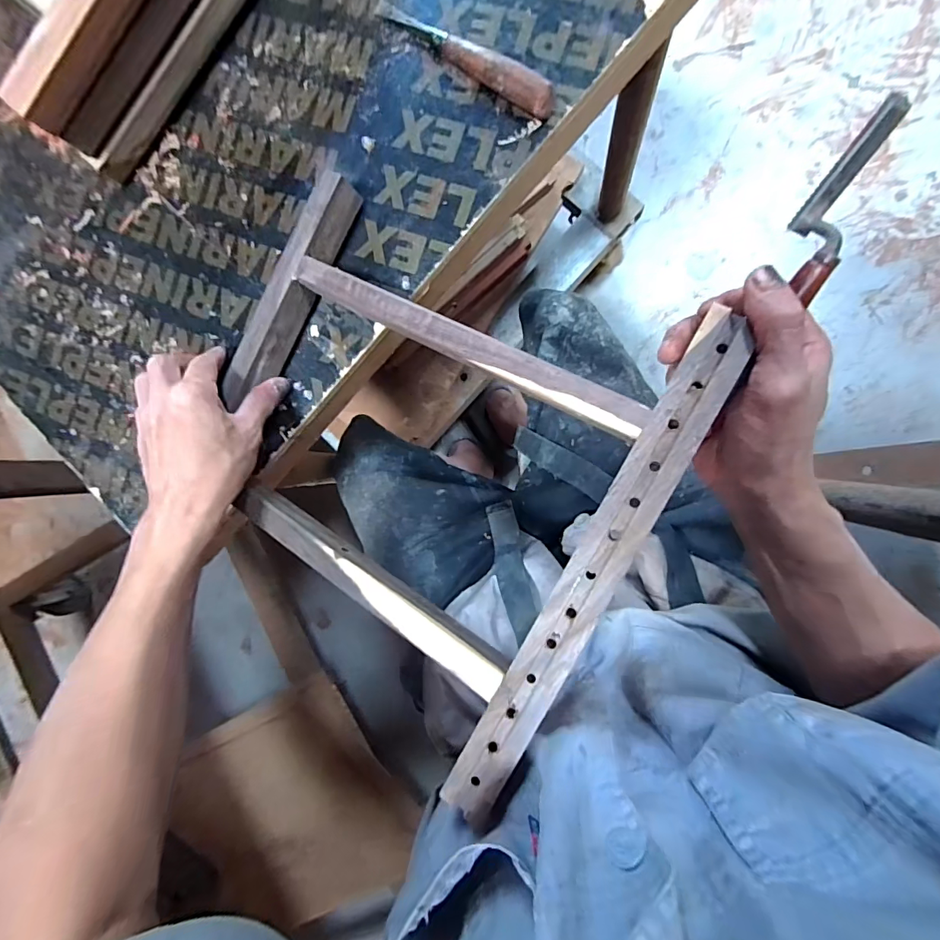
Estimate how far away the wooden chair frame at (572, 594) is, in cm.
30.9
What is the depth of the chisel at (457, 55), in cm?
34.6
